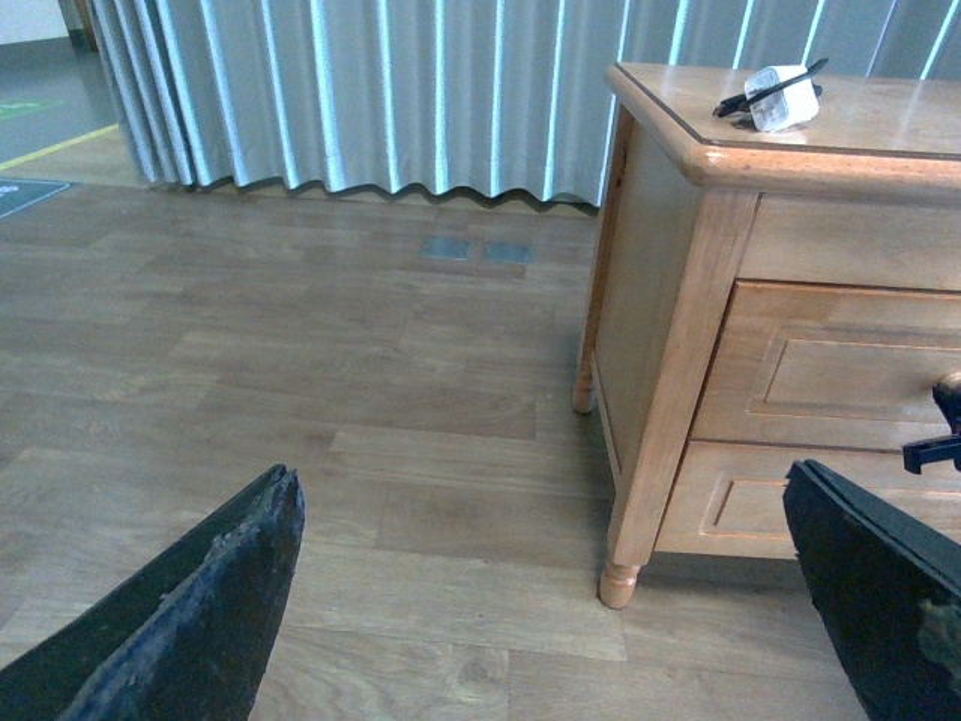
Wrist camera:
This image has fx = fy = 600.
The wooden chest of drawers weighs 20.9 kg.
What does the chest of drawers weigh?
The chest of drawers weighs 20.9 kg.
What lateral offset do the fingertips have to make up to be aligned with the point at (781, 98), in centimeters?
right: 18.4
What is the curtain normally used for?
Blocking light or giving privacy
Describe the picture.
Dark gripper fingers reach into view over a wood-look floor, with a wooden chest of drawers on the right holding a small whitish object and a grey-blue curtain behind.
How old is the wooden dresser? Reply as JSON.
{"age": null, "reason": "The photo can't show how old the dresser is."}
